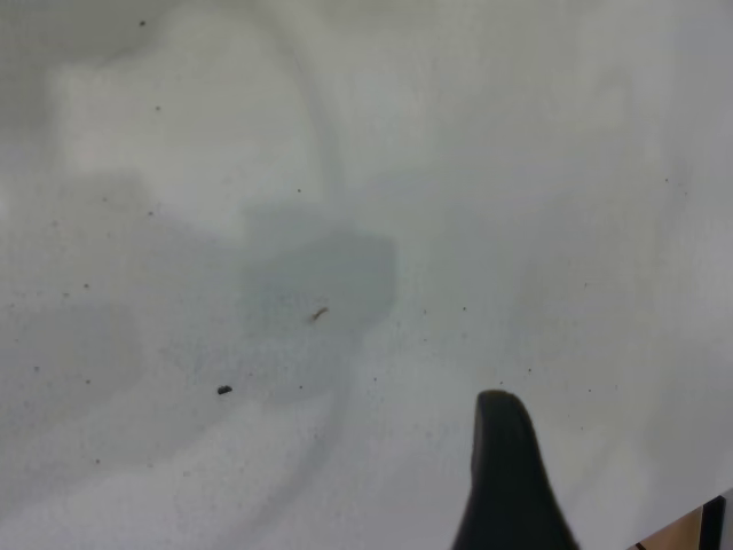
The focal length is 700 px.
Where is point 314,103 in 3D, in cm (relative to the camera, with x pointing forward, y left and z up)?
(17.6, 1.5, 4.5)

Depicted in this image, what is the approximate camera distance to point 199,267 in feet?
0.57

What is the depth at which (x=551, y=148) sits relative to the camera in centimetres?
22.1

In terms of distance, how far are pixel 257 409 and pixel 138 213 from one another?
63 millimetres

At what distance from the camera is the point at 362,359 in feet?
0.68

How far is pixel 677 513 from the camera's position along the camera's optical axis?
0.32 meters

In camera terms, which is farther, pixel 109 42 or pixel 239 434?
pixel 239 434

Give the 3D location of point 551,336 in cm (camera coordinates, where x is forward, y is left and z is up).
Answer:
(24.6, -6.2, -1.9)

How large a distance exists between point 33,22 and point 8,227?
42 millimetres

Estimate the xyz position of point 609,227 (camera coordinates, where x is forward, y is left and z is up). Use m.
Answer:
(0.246, -0.082, 0.020)

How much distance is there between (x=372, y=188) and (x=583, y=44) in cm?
8.3

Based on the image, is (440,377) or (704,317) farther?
(704,317)

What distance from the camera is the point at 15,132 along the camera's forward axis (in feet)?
0.48

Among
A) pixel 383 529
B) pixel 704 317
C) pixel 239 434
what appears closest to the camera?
pixel 239 434

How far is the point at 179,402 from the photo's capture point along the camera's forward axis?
0.18 m

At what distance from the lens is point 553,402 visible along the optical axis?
0.843ft

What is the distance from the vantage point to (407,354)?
215 mm

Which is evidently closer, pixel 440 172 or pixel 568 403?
pixel 440 172

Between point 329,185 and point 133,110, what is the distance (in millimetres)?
52

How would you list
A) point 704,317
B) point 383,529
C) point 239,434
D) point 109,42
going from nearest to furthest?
1. point 109,42
2. point 239,434
3. point 383,529
4. point 704,317

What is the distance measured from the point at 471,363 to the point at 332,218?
0.244 ft

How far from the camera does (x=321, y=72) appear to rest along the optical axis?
0.17m

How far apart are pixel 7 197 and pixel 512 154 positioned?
5.40 inches
